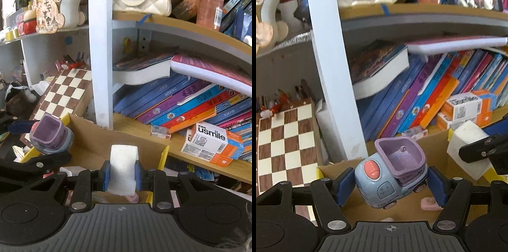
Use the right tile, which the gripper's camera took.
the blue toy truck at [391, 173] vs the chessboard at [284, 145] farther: The chessboard.
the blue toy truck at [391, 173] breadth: 55 millimeters.
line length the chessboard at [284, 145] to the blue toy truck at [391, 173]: 265 millimeters.
